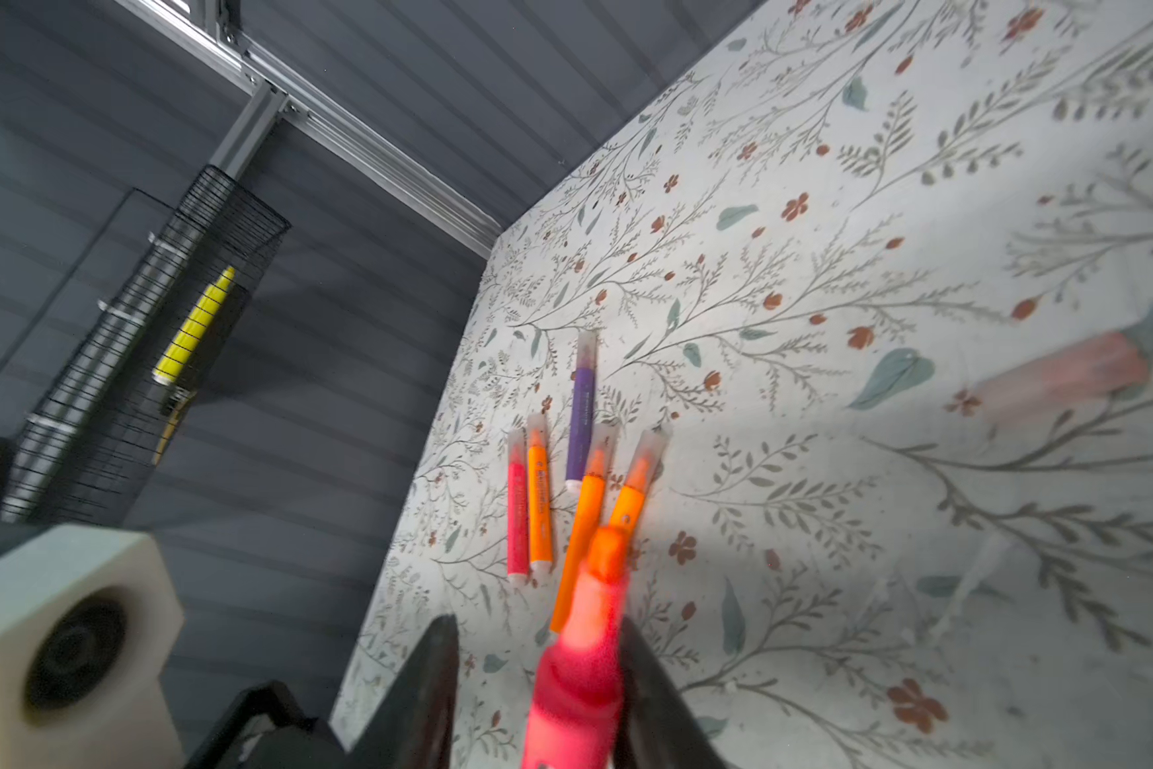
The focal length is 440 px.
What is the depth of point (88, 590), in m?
0.082
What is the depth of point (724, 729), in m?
0.187
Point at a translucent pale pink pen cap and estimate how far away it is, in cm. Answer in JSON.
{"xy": [654, 439], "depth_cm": 27.6}
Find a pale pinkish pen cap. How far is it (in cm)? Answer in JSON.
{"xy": [517, 434], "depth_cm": 41.3}
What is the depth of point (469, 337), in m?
0.657
